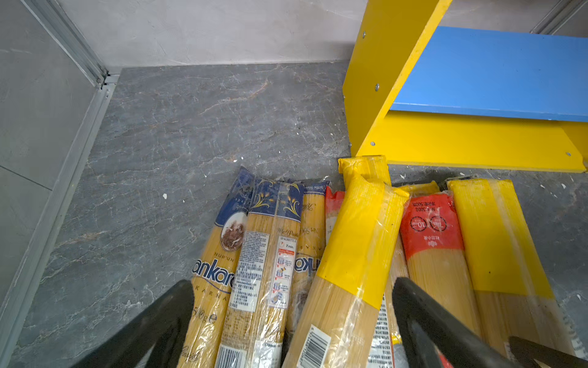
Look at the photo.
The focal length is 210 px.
Operator: The slanted yellow packet near [359, 252] is it farther from camera than the spot at [336, 56]? Return a boolean.
Robot: False
Operator: How far do you reckon the slanted yellow packet near [359, 252] is from the blue-ended packets near [254, 238] in mm? Just the number.
Robot: 138
Operator: Please give distance of the spot at [336, 56] from the spot at [469, 200]. Report lengths in mm. Just the number.
Robot: 444
Operator: How far off is the blue-ended packets near [254, 238] from whoever took this picture in mm? Just the number.
Robot: 282
Operator: Give the depth of the spot at [115, 272] relative to the camera. Report lengths in mm. Just the number.
Robot: 297
